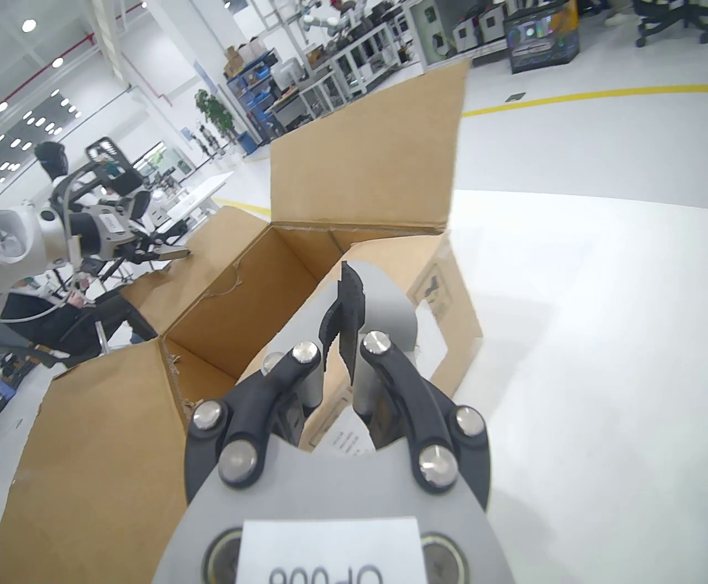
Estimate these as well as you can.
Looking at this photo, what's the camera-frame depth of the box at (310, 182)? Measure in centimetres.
33.5 cm or so.
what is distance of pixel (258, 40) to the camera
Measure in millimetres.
Roughly 5097 mm from the viewpoint.
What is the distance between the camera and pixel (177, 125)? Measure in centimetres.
It's roughly 594.7 cm from the lens.
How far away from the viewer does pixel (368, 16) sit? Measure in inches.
Around 167.9 in.
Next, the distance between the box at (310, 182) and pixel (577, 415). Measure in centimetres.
Best guess: 36.2 cm.
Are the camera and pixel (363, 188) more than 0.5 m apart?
no
